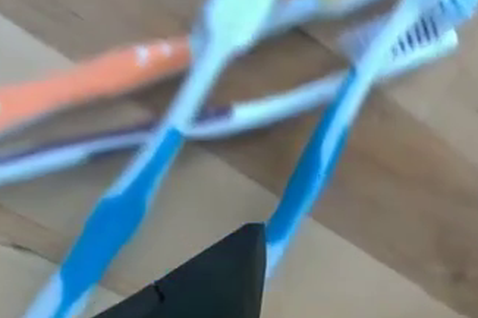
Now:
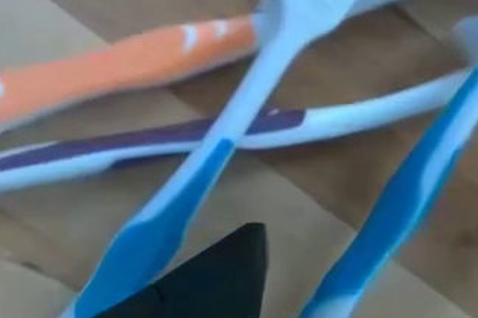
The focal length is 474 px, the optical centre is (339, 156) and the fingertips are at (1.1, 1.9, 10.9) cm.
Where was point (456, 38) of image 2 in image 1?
[340, 48]
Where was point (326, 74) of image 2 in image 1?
[246, 78]
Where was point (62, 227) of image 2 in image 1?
[46, 211]
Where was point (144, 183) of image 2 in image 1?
[112, 169]
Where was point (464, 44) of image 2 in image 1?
[346, 52]
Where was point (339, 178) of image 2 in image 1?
[263, 158]
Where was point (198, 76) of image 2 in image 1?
[149, 85]
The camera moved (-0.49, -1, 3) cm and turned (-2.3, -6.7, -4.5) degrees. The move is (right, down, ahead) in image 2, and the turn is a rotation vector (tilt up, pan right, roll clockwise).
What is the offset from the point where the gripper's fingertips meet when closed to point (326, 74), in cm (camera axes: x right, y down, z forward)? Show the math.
Match in image 1: (246, 78)
Lens distortion: small
Corrected for the turn = (246, 78) rotated by (2.3, 6.7, 4.5) degrees = (309, 55)
Parallax in y = 55 − 74 = -19 px
Pixels from centre = 55 − 156 = -101 px
Depth = (focal length × move down − pixels from centre × move ahead) ÷ parallax = (474 × (-1) − (-101) × 3) ÷ (-19) = (-474 − (-303)) ÷ (-19) = -171 ÷ (-19) = 9.0 cm
Right of the camera = (x − centre x) × depth ÷ focal length = (326 − 339) × 9.0 ÷ 474 = -0.2 cm
Down from the camera = (y − centre y) × depth ÷ focal length = (74 − 156) × 9.0 ÷ 474 = -1.6 cm
From the fingertips = (right, down, depth) − fingertips = (-0.2, -1.6, 9.0) − (1.1, 1.9, 10.9) = (-1.3, -3.5, -1.9) cm
Is that point where the fingertips would close? no
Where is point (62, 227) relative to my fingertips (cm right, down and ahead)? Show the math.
Match in image 1: (46, 211)
Lens distortion: small
Corrected for the turn = (46, 211) rotated by (2.3, 6.7, 4.5) degrees = (116, 169)
Parallax in y = 169 − 227 = -58 px
Pixels from centre = 169 − 156 = 13 px
Depth = (focal length × move down − pixels from centre × move ahead) ÷ parallax = (474 × (-1) − 13 × 3) ÷ (-58) = (-474 − 39) ÷ (-58) = -513 ÷ (-58) = 8.8 cm
Right of the camera = (x − centre x) × depth ÷ focal length = (62 − 339) × 8.8 ÷ 474 = -5.1 cm
Down from the camera = (y − centre y) × depth ÷ focal length = (227 − 156) × 8.8 ÷ 474 = 1.3 cm
From the fingertips = (right, down, depth) − fingertips = (-5.1, 1.3, 8.8) − (1.1, 1.9, 10.9) = (-6.2, -0.6, -2.1) cm
Is that point where the fingertips would close? no
